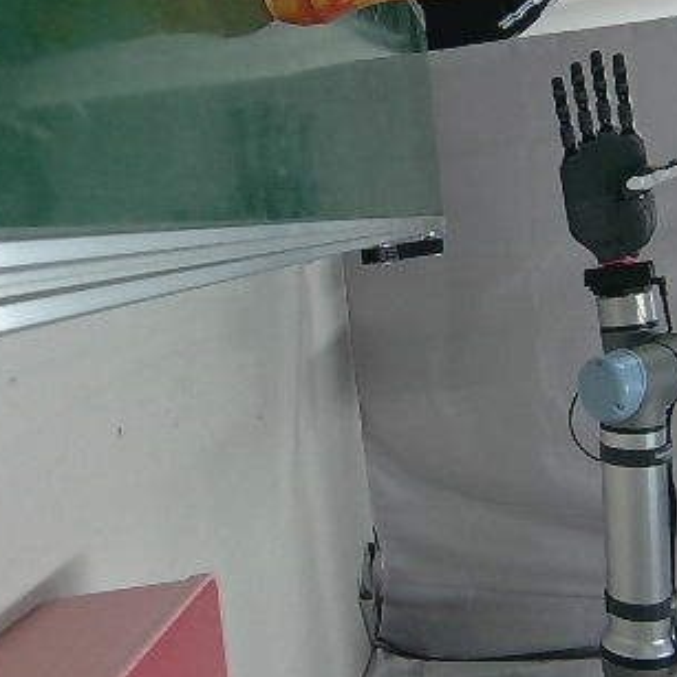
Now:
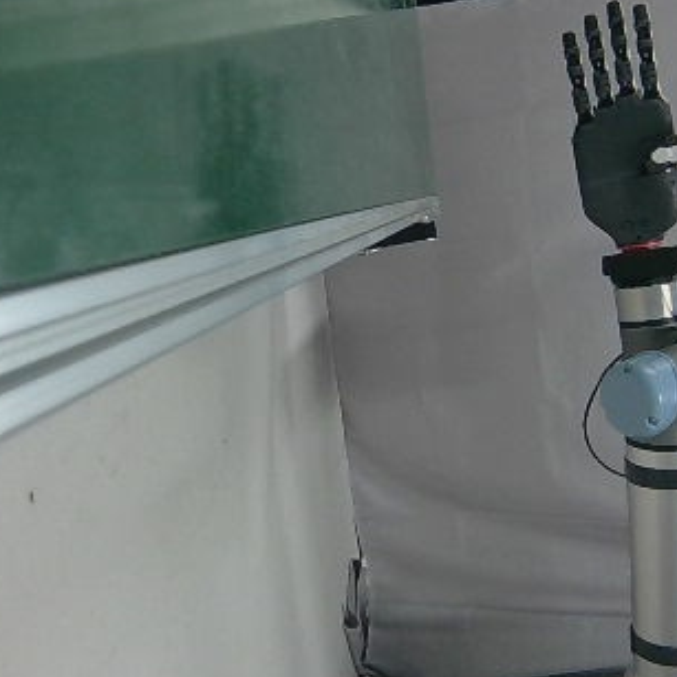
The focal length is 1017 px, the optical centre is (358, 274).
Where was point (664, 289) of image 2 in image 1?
[638, 299]
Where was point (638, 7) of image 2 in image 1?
[617, 56]
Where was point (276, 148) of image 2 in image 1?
[308, 170]
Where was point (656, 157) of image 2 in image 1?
[630, 185]
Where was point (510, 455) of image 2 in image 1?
[511, 451]
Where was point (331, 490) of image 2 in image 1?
[350, 478]
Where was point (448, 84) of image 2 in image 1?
[458, 119]
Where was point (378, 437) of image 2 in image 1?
[392, 434]
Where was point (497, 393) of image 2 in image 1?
[499, 395]
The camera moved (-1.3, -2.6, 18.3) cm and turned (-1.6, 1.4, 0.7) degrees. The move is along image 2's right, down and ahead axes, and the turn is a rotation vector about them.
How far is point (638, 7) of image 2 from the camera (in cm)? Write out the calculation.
In image 1: (617, 56)
Lens distortion: small
With the camera's turn undone = (617, 56) rotated by (1.6, -1.4, -0.7) degrees = (589, 24)
Parallax in x = 589 - 638 = -49 px
Pixels from centre = 589 - 358 = 231 px
Depth = (focal length × move right - pixels from centre × move ahead) / parallax = (1017 × (-1.3) - 231 × 18.3) / (-49) = (-1322.1 - 4227.3) / (-49) = -5549.4 / (-49) = 113.3 cm
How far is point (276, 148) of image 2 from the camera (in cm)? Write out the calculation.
In image 1: (308, 170)
Lens distortion: small
With the camera's turn undone = (308, 170) rotated by (1.6, -1.4, -0.7) degrees = (281, 142)
Parallax in y = 142 - 148 = -6 px, too small to triangulate
Depth by eye ≈ 34.6 cm
